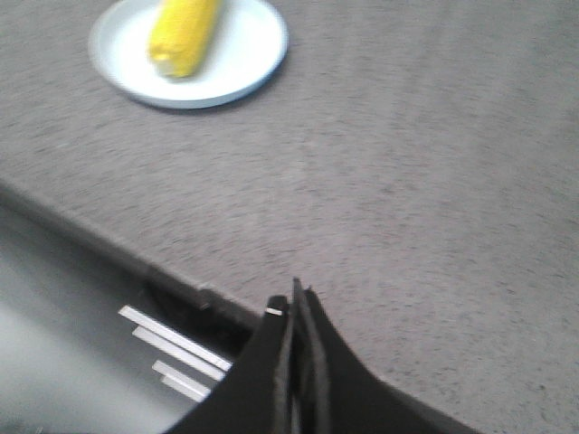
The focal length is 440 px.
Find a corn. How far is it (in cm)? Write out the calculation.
Position in the image: (179, 38)
Edge pixels: (154, 25), (208, 43)
Apparent size = √((208 − 154)² + (43 − 25)²) = 57 px
Actual size ≈ 5.5 cm
Depth = focal length × actual size ÷ apparent size = 440 × 5.5 ÷ 57 = 42.5 cm
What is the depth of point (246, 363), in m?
0.081
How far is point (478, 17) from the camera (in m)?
0.538
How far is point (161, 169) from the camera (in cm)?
37.1
